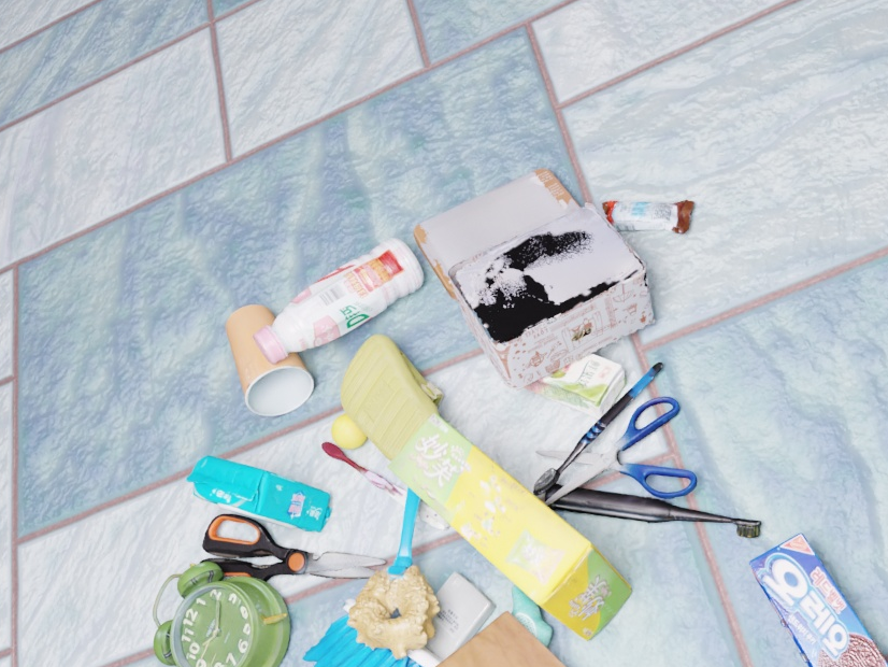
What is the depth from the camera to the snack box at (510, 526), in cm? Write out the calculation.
Edge pixels: (409, 439), (615, 616)
Actual size parallel to the image plane ≈ 25.2 cm
Apparent size = sqrt((615 - 409)^2 + (616 - 439)^2) = 272 px
Focal length ≈ 990 px
Depth = focal length * actual size / apparent size = 990 * 25.2 / 272 = 91.7 cm
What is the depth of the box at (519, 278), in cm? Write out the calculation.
Edge pixels: (493, 190), (581, 358)
Actual size parallel to the image plane ≈ 20.2 cm
Apparent size = sqrt((581 - 493)^2 + (358 - 190)^2) = 190 px
Depth = focal length * actual size / apparent size = 990 * 20.2 / 190 = 105.3 cm
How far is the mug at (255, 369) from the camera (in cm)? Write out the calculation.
Edge pixels: (232, 313), (292, 411)
Actual size parallel to the image plane ≈ 13.4 cm
Apparent size = sqrt((292 - 232)^2 + (411 - 313)^2) = 115 px
Depth = focal length * actual size / apparent size = 990 * 13.4 / 115 = 115.4 cm
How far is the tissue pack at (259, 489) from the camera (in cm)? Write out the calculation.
Edge pixels: (191, 471), (330, 514)
Actual size parallel to the image plane ≈ 15.3 cm
Apparent size = sqrt((330 - 191)^2 + (514 - 471)^2) = 145 px
Depth = focal length * actual size / apparent size = 990 * 15.3 / 145 = 104.5 cm
